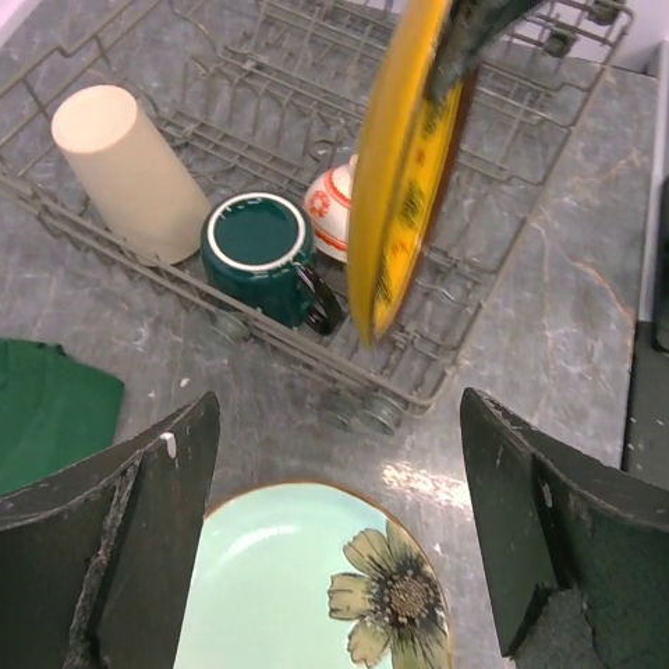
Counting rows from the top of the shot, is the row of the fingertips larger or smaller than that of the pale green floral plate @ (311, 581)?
smaller

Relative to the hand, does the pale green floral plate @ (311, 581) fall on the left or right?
left

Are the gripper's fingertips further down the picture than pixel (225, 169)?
yes

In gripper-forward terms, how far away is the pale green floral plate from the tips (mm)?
26 mm

